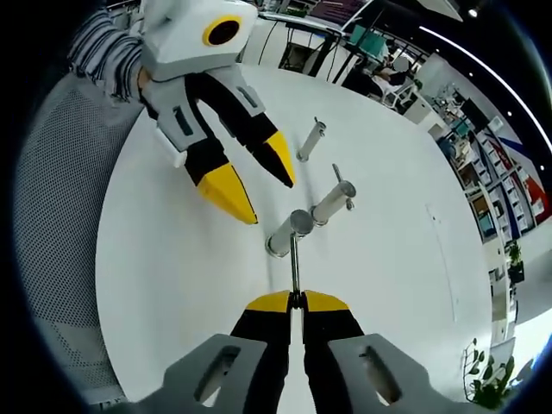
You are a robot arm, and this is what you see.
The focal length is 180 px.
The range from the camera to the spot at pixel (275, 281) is 164 millimetres.
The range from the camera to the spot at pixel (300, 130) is 279 millimetres.
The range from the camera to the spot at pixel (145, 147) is 176 millimetres.
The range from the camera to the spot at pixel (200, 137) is 100 millimetres.
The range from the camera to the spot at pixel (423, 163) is 439 millimetres.
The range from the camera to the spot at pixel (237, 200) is 113 millimetres.
